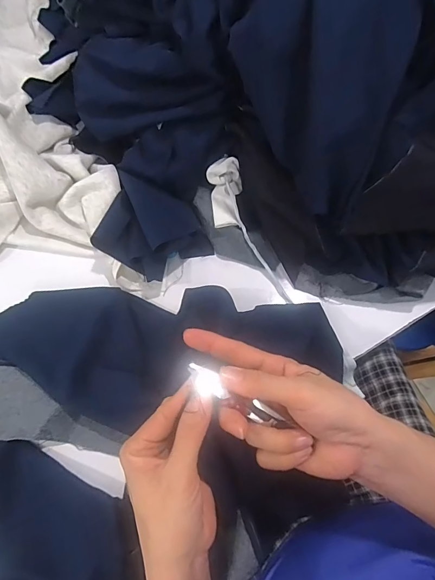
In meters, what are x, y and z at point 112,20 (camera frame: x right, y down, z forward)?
(-0.128, -0.328, 0.437)

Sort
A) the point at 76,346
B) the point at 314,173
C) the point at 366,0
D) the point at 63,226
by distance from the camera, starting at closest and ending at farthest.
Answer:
1. the point at 366,0
2. the point at 314,173
3. the point at 76,346
4. the point at 63,226

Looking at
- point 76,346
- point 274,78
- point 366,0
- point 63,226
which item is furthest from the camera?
point 63,226

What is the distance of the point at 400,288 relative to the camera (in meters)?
0.46

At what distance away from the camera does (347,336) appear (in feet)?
1.50

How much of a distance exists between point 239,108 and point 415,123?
7.46 inches

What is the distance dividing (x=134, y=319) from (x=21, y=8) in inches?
25.86

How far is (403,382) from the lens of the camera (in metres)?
0.49

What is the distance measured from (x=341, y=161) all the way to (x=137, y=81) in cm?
25.5

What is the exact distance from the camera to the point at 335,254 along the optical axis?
461 mm

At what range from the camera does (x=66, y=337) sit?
0.46 meters

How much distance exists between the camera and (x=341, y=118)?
33.6 cm

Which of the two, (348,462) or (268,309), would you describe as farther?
(268,309)

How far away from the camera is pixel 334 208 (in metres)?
0.40

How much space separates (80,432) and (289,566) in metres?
0.26

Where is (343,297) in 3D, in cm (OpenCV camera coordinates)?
(16.5, 1.0, 47.1)

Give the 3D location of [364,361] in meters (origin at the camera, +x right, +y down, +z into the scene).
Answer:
(0.206, 0.101, 0.504)

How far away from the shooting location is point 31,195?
0.48 m

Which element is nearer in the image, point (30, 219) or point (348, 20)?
point (348, 20)

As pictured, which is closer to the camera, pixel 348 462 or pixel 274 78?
pixel 348 462

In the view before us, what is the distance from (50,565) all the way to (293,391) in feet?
1.00

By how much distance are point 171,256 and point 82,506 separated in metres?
0.31

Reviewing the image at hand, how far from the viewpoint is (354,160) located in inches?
13.77
